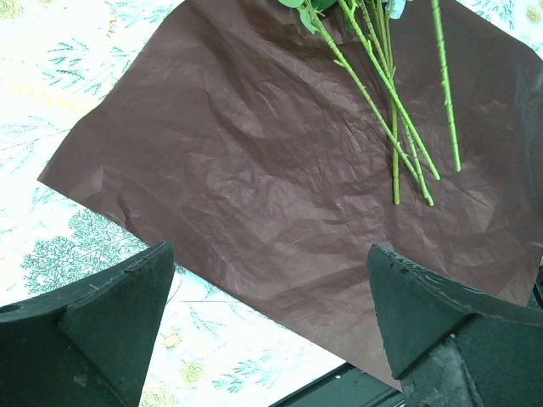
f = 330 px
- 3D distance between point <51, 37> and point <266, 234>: 29.3 centimetres
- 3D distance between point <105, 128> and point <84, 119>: 2.1 centimetres
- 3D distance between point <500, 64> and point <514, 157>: 14.4 centimetres
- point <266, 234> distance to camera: 35.3 centimetres
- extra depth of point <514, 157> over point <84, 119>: 15.5 centimetres
